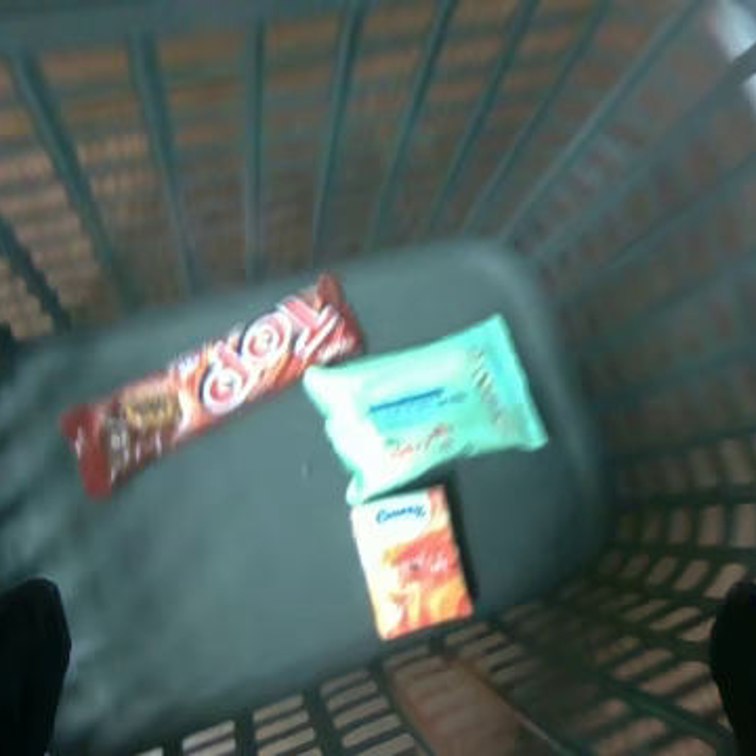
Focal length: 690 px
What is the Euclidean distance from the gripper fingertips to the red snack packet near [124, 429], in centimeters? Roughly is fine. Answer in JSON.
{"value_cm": 32}

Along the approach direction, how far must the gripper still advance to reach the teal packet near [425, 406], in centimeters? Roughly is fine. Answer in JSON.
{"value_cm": 29}

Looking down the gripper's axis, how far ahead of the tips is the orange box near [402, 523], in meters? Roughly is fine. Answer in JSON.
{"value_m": 0.24}

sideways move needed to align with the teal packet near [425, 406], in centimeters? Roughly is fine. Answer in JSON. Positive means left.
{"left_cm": -2}

